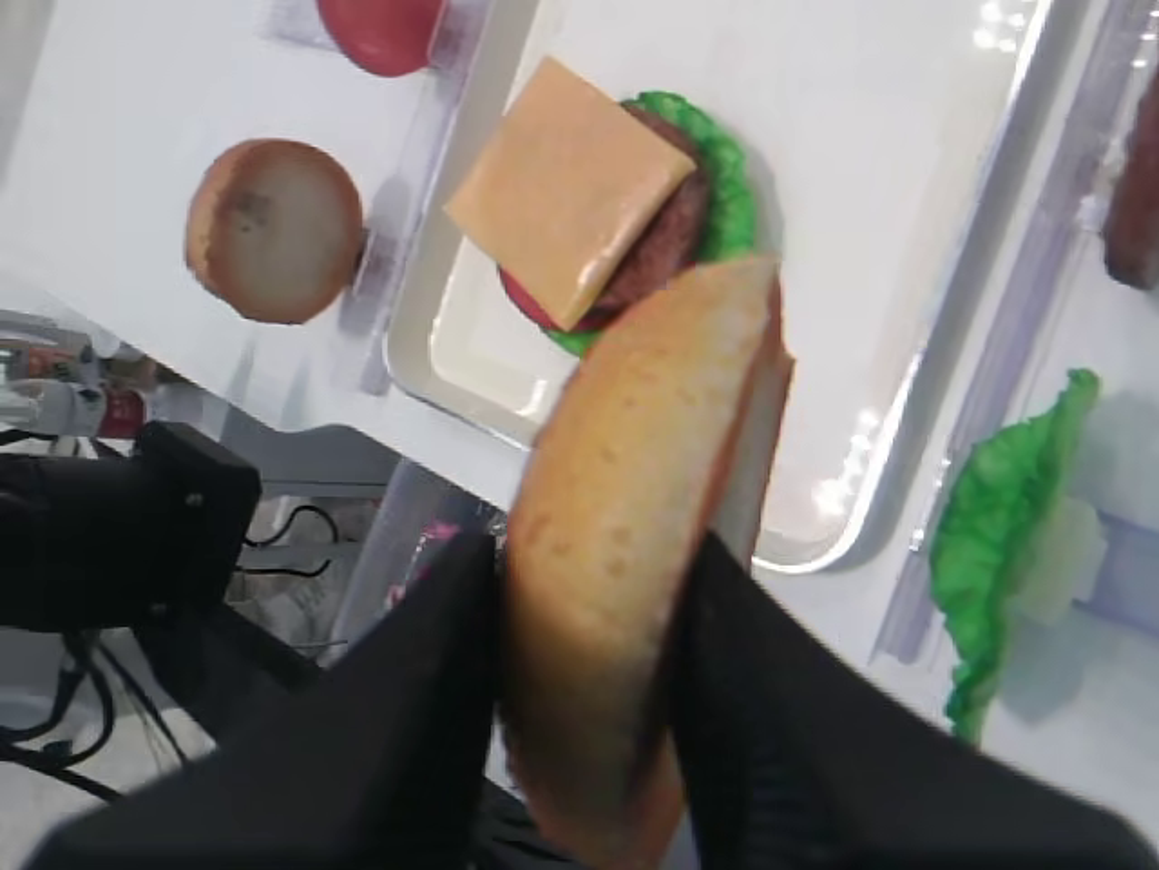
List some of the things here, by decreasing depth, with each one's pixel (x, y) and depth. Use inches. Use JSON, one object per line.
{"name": "red tomato slice", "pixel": [598, 319], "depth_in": 14.7}
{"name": "orange cheese slice", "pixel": [567, 182], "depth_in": 14.5}
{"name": "green lettuce leaf", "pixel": [730, 231], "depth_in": 14.3}
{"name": "white tray", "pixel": [871, 133], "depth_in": 14.3}
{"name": "brown burger patty", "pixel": [674, 238], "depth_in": 13.9}
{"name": "white tray", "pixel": [1076, 705], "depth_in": 12.3}
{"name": "green lettuce leaf", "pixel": [1009, 486], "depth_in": 10.1}

